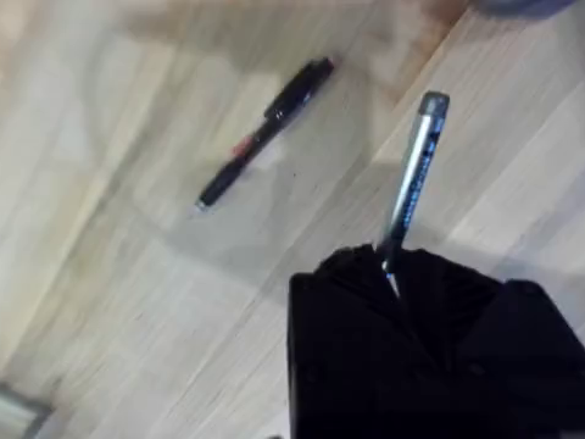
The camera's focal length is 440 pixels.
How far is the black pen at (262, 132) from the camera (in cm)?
30.0
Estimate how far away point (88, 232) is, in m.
0.333
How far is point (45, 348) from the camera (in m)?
0.370
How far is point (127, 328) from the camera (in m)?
0.362
